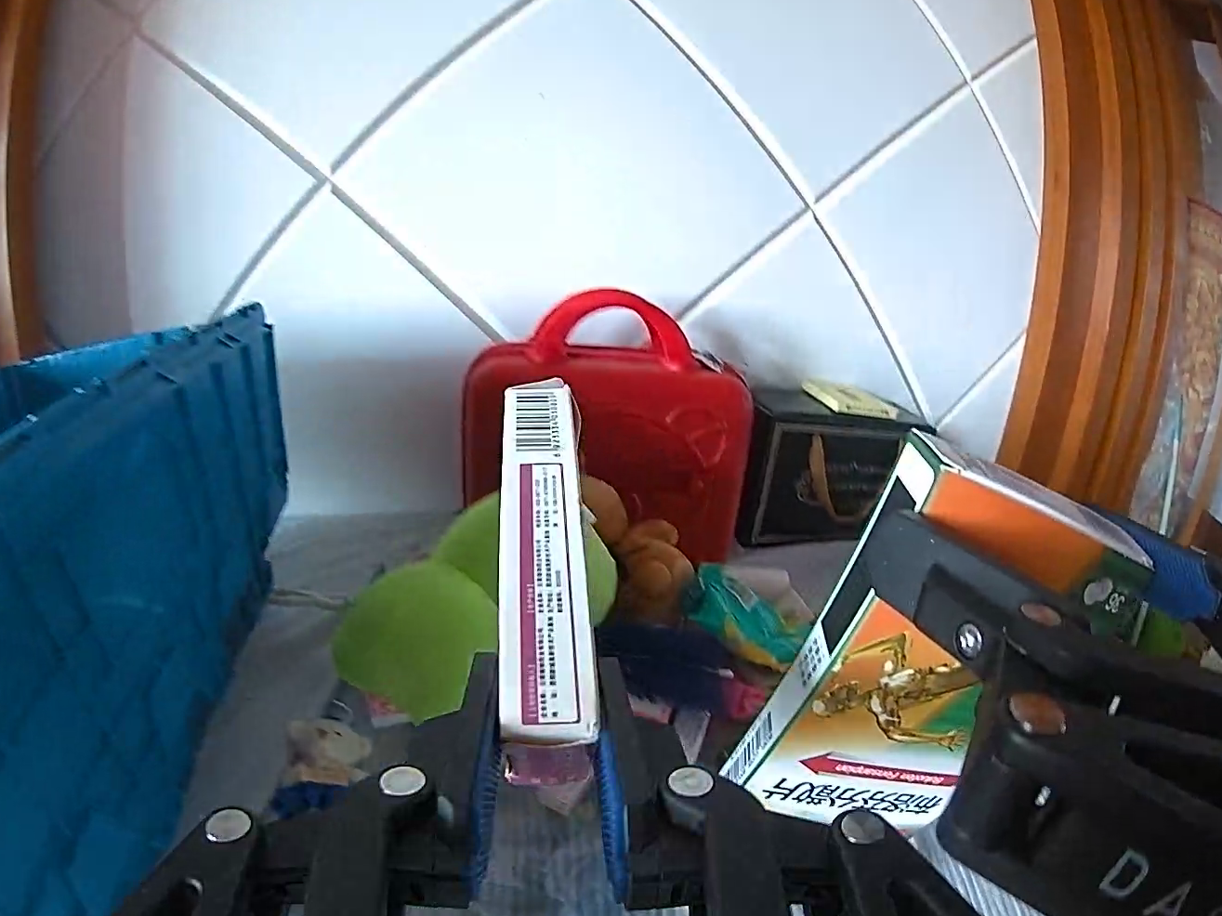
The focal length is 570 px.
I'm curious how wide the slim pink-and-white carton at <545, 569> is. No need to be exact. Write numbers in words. two centimetres
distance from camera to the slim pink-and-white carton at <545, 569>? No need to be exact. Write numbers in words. twelve centimetres
